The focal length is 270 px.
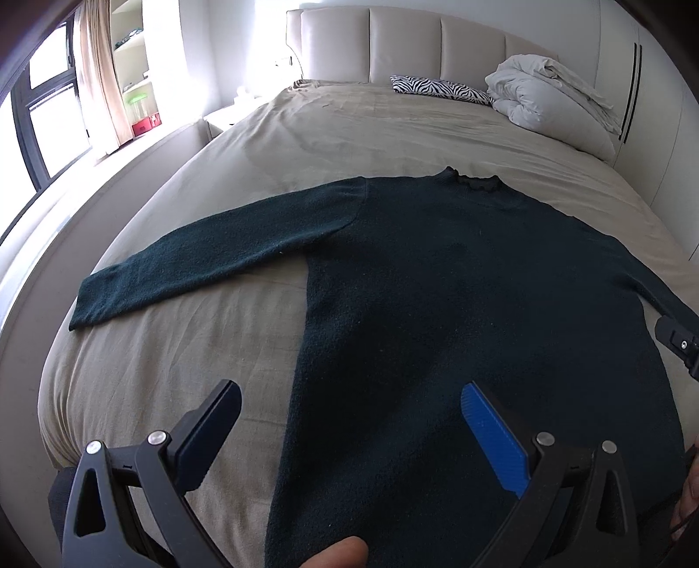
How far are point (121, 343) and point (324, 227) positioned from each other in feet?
0.822

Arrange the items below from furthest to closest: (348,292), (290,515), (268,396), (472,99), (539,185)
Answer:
(472,99)
(539,185)
(348,292)
(268,396)
(290,515)

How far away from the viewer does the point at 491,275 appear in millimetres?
248

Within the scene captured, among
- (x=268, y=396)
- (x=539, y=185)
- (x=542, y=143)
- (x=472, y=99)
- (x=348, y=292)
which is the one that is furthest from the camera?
(x=472, y=99)

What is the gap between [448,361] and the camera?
0.192m

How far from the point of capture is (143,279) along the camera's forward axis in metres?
0.239

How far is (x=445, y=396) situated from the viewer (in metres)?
0.174

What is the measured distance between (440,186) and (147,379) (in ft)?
1.437

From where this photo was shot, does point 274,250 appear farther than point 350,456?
Yes

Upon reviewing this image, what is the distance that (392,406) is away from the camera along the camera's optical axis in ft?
0.563

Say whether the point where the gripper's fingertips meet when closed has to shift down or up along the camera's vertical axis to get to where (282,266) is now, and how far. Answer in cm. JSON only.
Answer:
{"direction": "up", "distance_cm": 6.7}

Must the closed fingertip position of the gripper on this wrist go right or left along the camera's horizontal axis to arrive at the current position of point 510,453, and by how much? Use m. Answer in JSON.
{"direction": "right", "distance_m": 0.050}

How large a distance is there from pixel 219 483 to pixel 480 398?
0.166 m

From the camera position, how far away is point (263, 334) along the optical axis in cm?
20.2

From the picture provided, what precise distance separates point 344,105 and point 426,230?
86.5 centimetres

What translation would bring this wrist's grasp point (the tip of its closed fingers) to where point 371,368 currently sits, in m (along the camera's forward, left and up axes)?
(0.058, -0.017, -0.015)

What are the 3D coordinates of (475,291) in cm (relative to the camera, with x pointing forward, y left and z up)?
(23.5, -12.1, 0.8)

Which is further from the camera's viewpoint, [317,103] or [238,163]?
[317,103]

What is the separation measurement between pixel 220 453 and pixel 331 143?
0.540m

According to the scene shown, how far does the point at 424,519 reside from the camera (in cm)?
11.9

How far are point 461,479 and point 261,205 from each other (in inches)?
13.80

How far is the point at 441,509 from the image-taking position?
12.3 centimetres

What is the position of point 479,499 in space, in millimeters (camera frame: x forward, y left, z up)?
(123, -86, -132)

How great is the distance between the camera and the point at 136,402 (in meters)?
0.159

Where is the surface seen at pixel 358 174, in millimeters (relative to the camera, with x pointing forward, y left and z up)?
(378, -15, 192)

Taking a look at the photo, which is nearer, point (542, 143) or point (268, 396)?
point (268, 396)

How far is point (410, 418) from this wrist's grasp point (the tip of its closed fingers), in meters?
0.071
